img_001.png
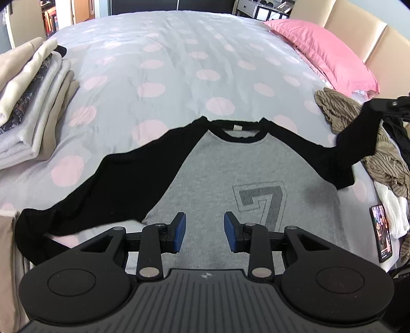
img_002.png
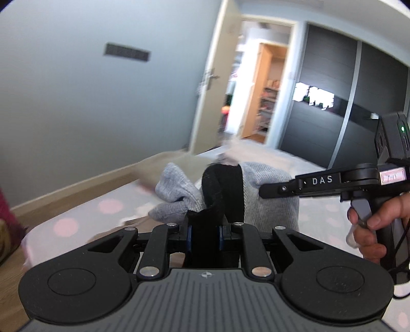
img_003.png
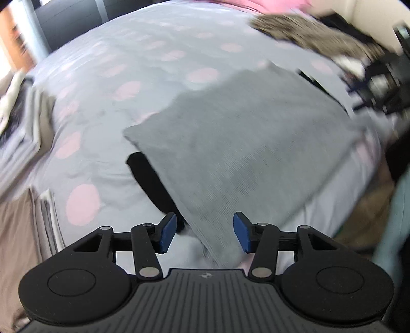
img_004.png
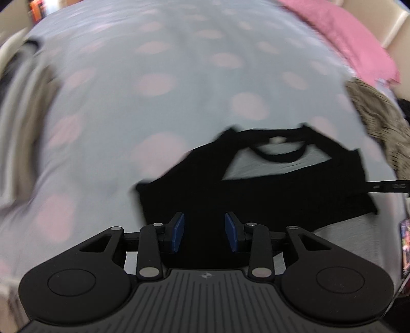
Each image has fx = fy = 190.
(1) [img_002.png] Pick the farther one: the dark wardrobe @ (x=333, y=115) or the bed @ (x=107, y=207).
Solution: The more distant is the dark wardrobe.
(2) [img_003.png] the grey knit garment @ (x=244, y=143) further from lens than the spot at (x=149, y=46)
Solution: no
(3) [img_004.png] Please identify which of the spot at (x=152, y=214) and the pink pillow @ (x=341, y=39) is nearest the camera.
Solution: The spot at (x=152, y=214) is nearer.
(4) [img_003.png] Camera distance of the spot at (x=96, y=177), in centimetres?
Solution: Maybe 27.5 centimetres.
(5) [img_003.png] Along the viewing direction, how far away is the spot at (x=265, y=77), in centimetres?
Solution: Approximately 37.6 centimetres.
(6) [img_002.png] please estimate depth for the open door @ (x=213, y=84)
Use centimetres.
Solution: Around 201.0 centimetres.
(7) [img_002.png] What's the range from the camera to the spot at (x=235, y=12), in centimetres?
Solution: I'd say 177.9 centimetres.
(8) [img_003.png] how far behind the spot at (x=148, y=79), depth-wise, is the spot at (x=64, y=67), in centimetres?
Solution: The gap is 17.5 centimetres.
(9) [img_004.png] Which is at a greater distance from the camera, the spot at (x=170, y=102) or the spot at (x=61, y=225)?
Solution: I think the spot at (x=170, y=102).
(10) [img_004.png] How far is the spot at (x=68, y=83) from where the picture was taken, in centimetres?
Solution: Close to 29.2 centimetres.
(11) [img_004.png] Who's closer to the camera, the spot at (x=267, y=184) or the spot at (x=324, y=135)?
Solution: The spot at (x=267, y=184), by the look of it.
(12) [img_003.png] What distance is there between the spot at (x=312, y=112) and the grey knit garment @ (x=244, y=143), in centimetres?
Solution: Just about 16.5 centimetres.
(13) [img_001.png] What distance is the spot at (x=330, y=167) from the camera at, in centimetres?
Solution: Maybe 39.0 centimetres.
